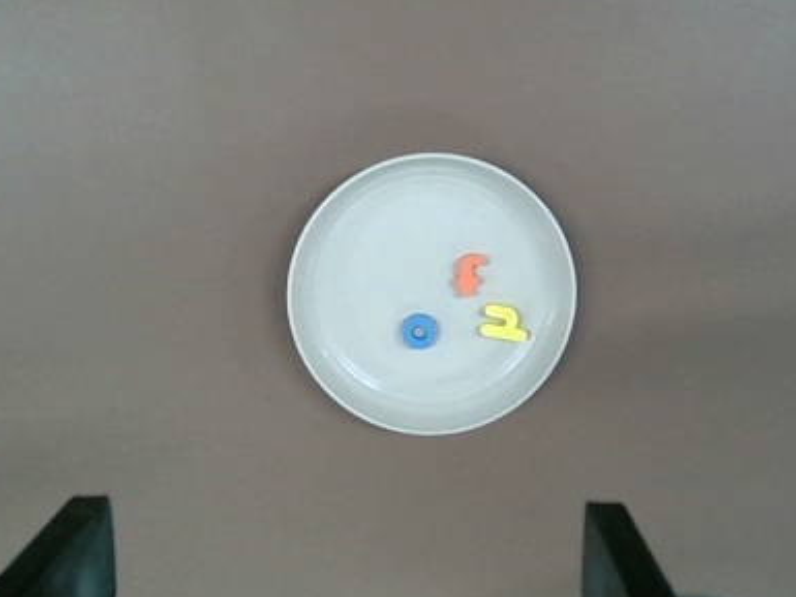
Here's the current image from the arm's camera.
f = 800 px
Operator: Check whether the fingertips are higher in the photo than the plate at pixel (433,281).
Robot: No.
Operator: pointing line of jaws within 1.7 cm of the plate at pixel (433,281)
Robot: No.
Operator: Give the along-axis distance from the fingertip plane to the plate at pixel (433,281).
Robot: 40.4 cm.
